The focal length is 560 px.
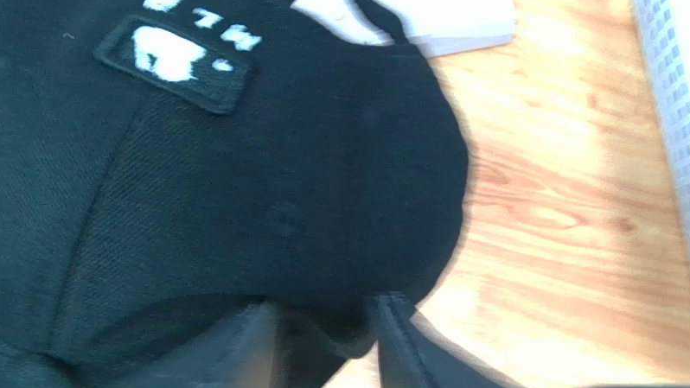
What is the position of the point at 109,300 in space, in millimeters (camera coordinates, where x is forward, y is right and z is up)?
(115, -50, -23)

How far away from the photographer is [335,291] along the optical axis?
133 millimetres

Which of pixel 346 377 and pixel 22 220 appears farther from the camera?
pixel 346 377

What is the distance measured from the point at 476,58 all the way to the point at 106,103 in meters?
0.302

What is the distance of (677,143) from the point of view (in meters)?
0.333

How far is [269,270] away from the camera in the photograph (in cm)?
12.5

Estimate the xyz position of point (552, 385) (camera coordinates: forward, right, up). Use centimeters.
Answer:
(34.9, 13.1, -12.2)

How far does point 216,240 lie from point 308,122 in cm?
3.8

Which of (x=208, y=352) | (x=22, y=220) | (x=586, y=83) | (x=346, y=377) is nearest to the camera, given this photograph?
(x=208, y=352)

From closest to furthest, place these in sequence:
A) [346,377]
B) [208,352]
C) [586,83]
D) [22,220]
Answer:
1. [208,352]
2. [22,220]
3. [346,377]
4. [586,83]

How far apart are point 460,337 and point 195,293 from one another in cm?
26.7

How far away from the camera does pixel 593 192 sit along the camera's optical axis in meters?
0.367

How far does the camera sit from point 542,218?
1.198 ft

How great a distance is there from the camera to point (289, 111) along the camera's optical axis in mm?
138

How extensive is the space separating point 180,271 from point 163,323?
0.48 inches

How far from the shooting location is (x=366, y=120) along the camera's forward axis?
148mm

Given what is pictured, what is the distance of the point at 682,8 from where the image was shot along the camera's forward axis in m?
0.278

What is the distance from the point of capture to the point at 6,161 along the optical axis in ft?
0.392

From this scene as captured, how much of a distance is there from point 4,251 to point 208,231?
4.4 centimetres

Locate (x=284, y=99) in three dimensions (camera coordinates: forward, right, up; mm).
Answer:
(138, -15, 23)

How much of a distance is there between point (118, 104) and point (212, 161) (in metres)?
0.024

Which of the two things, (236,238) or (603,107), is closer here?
(236,238)

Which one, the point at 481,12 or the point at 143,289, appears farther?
the point at 481,12
